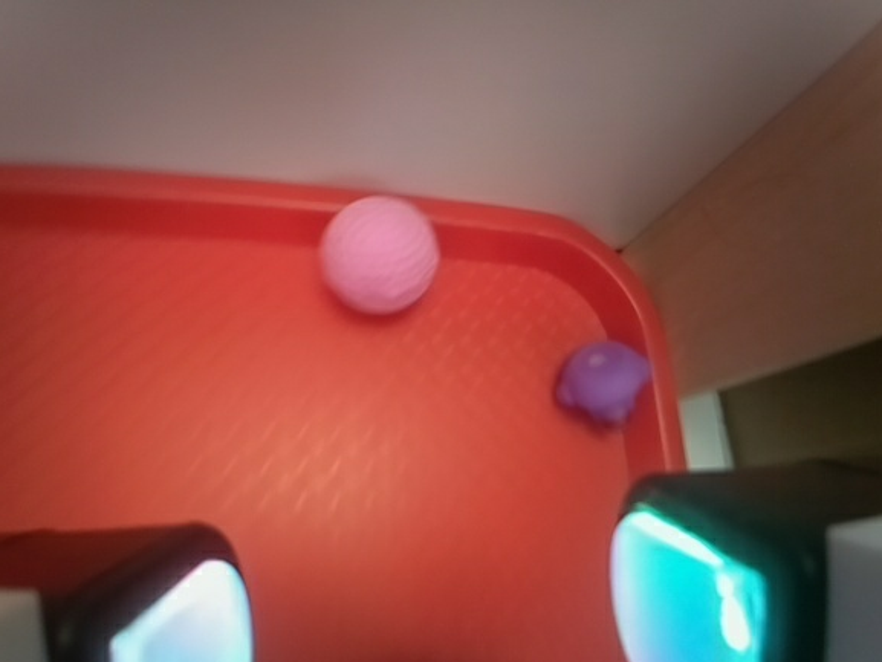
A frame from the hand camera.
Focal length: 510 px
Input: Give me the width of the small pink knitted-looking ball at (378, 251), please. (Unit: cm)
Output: About 4.0 centimeters
